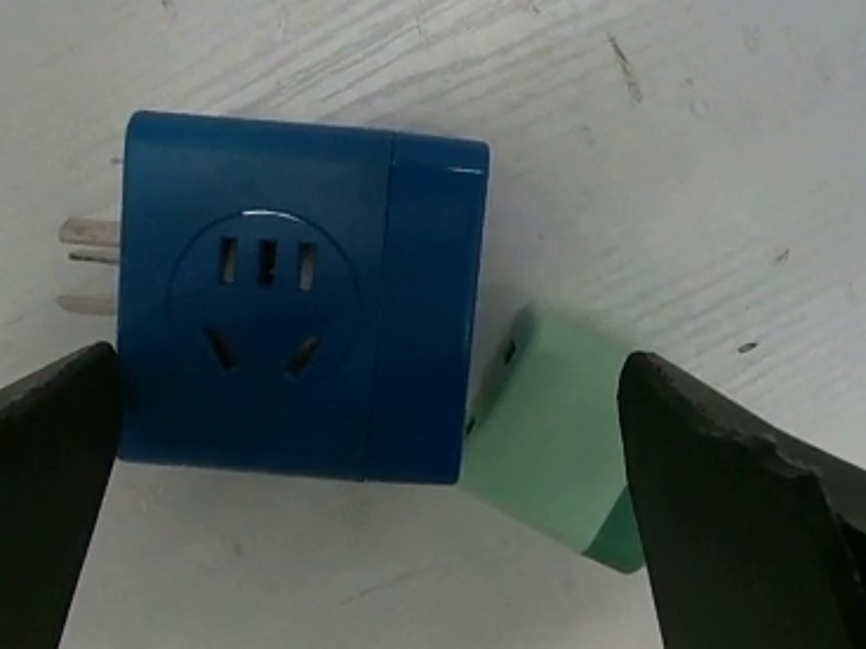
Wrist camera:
Q1. Which way do you tap the blue plug adapter, left or right in this view, to open the gap between it and the green plug?
A1. left

Q2. Which way should I slide the picture under the crop box to centre the blue plug adapter, right or left?
A2. right

